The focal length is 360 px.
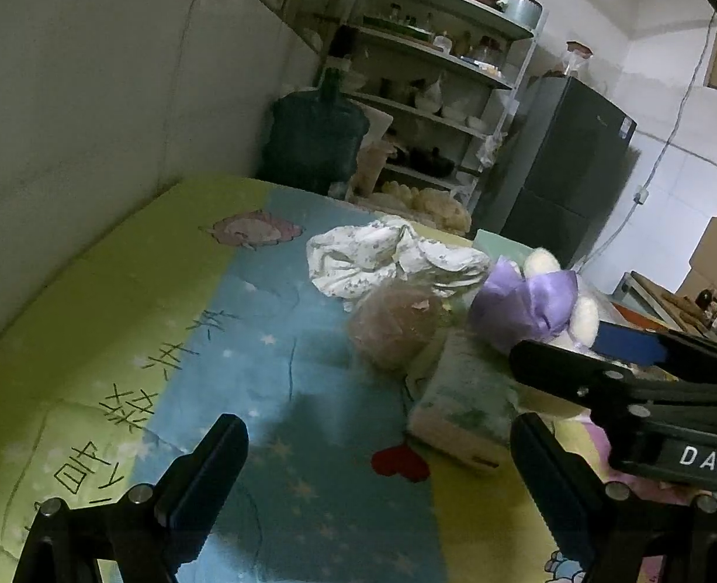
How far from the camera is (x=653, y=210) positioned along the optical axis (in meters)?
1.51

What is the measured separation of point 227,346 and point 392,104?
1.84 meters

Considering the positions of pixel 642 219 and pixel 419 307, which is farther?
pixel 642 219

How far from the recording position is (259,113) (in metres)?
0.71

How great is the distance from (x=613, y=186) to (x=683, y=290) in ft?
2.64

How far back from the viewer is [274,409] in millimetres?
159

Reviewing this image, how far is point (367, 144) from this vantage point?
126.3 centimetres

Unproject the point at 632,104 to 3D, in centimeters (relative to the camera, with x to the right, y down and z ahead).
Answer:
(182.7, -133.3, 165.8)

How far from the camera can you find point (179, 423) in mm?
136

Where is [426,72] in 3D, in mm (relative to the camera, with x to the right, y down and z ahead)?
(375, -1296, 1792)

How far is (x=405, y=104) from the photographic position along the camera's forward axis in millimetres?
1765

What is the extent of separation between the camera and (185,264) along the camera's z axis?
0.778 feet

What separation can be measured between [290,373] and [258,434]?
0.04 meters

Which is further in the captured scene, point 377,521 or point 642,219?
point 642,219

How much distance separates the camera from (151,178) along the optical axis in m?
0.32

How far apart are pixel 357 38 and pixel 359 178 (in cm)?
64.3

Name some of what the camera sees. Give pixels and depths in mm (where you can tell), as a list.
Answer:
- white wall (64, 143)
- crumpled white cloth (385, 260): 186 mm
- pink fluffy ball (394, 327): 179 mm
- water jug (315, 143)
- tissue pack (467, 406): 154 mm
- toy (532, 301): 164 mm

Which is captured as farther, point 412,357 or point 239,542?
point 412,357
